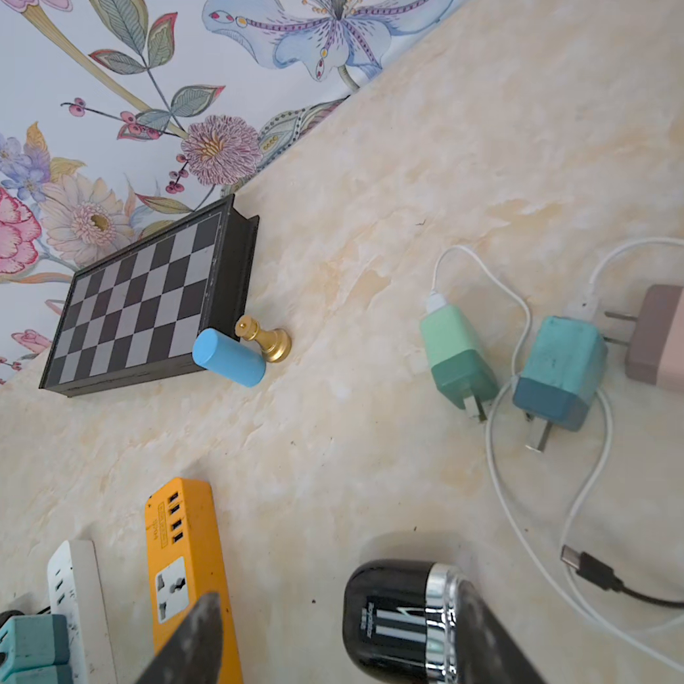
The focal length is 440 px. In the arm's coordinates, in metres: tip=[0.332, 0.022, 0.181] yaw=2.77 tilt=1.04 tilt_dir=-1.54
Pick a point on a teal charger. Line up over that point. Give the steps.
Teal charger: pixel (564, 373)
Spot straight below the gripper: (526, 612)
Offset right in the picture: about 0.043 m
Offset up in the picture: about 0.095 m
Picture right, in the arm's axes = (cos(yaw), sin(yaw)) = (cos(2.77), sin(2.77)) = (-0.932, 0.363)
Picture up, in the arm's axes = (-sin(yaw), cos(yaw)) = (-0.363, -0.932)
Move = offset right * picture right + offset up * picture up = 0.043 * (-0.932, 0.363) + 0.095 * (-0.363, -0.932) = (-0.075, -0.073) m
Target = tip + move = (0.332, 0.022) + (-0.075, -0.073) = (0.257, -0.051) m
Distance to move = sqrt((-0.075)^2 + (-0.073)^2) = 0.105 m
Lined up already (within 0.02 m)? 0.105 >= 0.02, so no
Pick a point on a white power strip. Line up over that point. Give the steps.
White power strip: pixel (73, 564)
Spot straight below the gripper: (526, 612)
Offset right in the picture: about -0.400 m
Offset up in the picture: about 0.031 m
Picture right, in the arm's axes = (cos(yaw), sin(yaw)) = (cos(2.77), sin(2.77)) = (-0.932, 0.363)
Picture up, in the arm's axes = (-sin(yaw), cos(yaw)) = (-0.363, -0.932)
Move = offset right * picture right + offset up * picture up = -0.400 * (-0.932, 0.363) + 0.031 * (-0.363, -0.932) = (0.362, -0.174) m
Target = tip + move = (0.332, 0.022) + (0.362, -0.174) = (0.694, -0.152) m
Distance to move = sqrt(0.362^2 + (-0.174)^2) = 0.402 m
Lined up already (within 0.02 m)? 0.402 >= 0.02, so no
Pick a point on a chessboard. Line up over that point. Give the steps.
Chessboard: pixel (165, 288)
Spot straight below the gripper: (526, 612)
Offset right in the picture: about -0.302 m
Offset up in the picture: about 0.277 m
Picture right, in the arm's axes = (cos(yaw), sin(yaw)) = (cos(2.77), sin(2.77)) = (-0.932, 0.363)
Picture up, in the arm's axes = (-sin(yaw), cos(yaw)) = (-0.363, -0.932)
Move = offset right * picture right + offset up * picture up = -0.302 * (-0.932, 0.363) + 0.277 * (-0.363, -0.932) = (0.181, -0.368) m
Target = tip + move = (0.332, 0.022) + (0.181, -0.368) = (0.513, -0.346) m
Distance to move = sqrt(0.181^2 + (-0.368)^2) = 0.410 m
Lined up already (within 0.02 m)? 0.410 >= 0.02, so no
